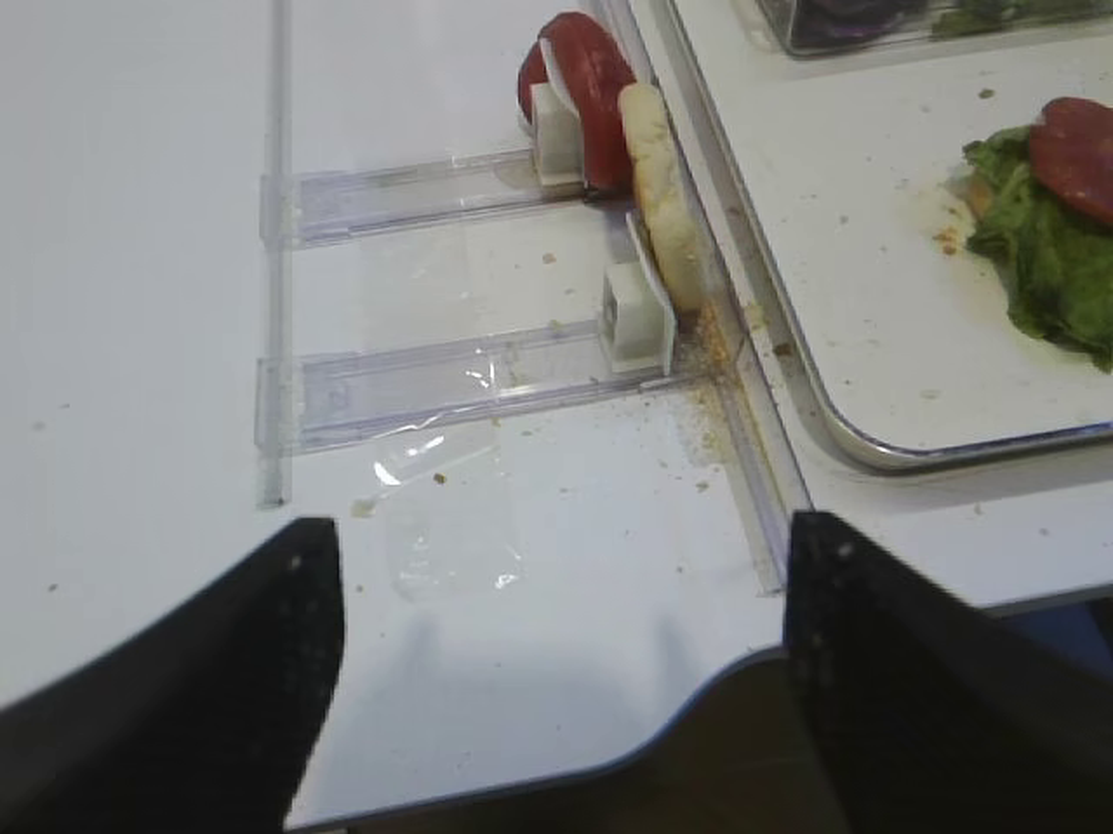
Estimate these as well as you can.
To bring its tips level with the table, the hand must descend 16 cm.
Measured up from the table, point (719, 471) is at 0 cm.
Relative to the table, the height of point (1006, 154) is 3 cm.
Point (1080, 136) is 4 cm above the table.
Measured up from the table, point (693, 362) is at 0 cm.
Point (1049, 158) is 4 cm above the table.
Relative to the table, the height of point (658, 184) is 8 cm.
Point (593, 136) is 4 cm above the table.
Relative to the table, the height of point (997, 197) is 2 cm.
